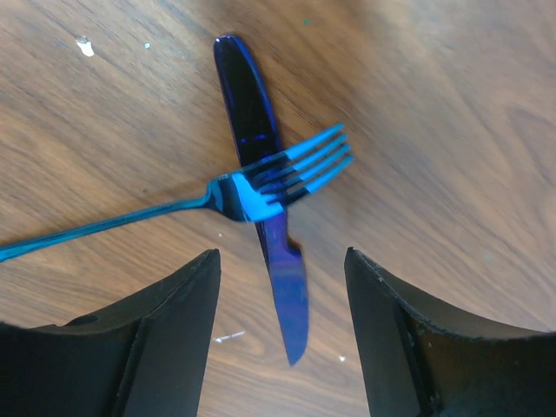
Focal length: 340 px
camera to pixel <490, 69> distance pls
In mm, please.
I'd estimate 116 mm.

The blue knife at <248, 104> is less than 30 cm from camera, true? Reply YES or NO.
YES.

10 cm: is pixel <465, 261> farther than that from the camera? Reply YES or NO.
YES.

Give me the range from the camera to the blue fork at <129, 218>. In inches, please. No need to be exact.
That's 6 in.

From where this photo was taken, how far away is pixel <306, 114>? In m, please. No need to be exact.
I'd say 0.13 m.

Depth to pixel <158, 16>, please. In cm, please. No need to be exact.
About 11 cm.

